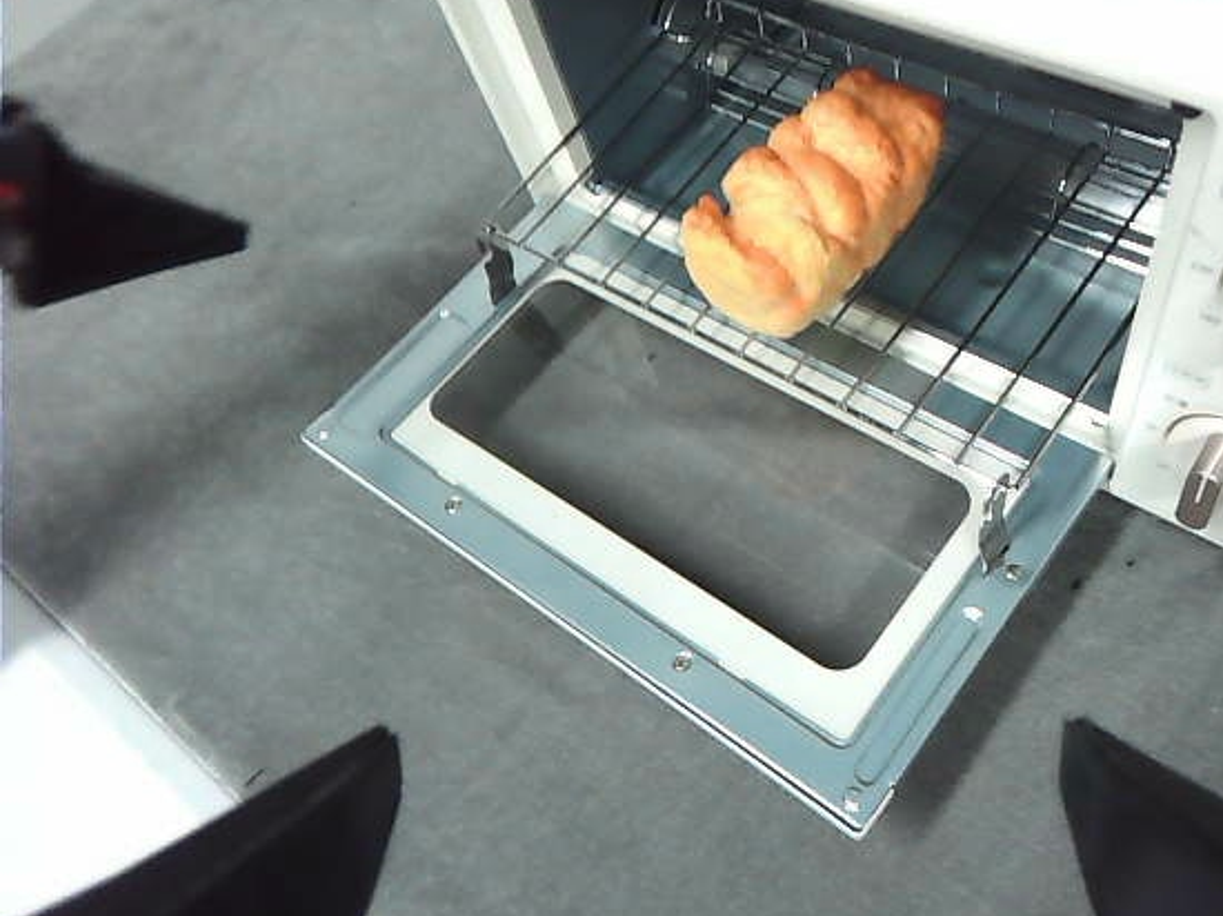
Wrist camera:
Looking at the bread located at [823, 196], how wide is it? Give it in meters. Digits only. 0.057
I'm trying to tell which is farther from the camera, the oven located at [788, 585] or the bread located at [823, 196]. oven
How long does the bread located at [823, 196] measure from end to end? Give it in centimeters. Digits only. 10.5
